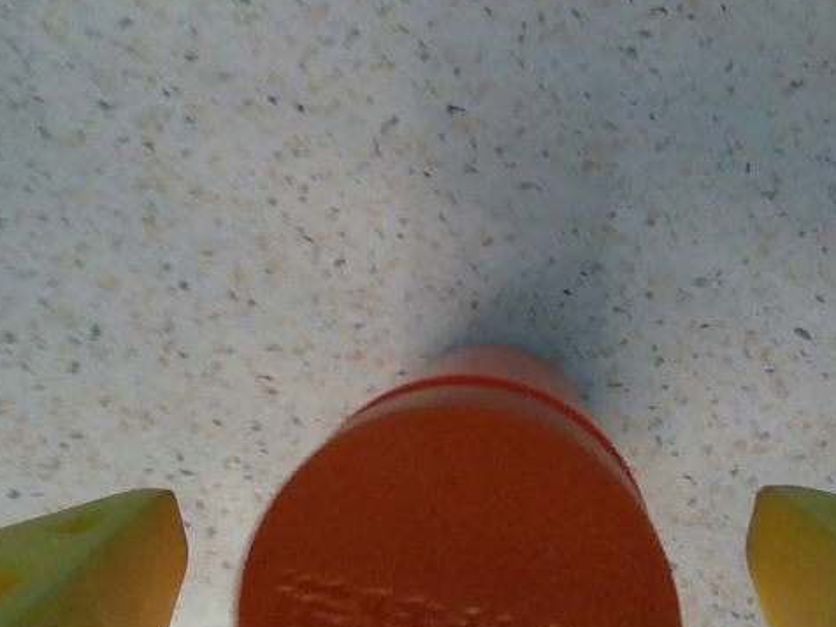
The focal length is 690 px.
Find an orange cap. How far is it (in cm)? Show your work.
Position in the image: (464, 536)
Endpoints: (266, 514), (645, 514)
Apparent size = 645 - 266 = 379 px
Physical size ≈ 4.3 cm
Depth = focal length × physical size / apparent size = 690 × 4.3 / 379 = 7.8 cm
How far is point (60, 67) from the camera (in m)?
0.204
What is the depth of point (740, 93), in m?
0.184
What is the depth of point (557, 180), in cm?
18.7
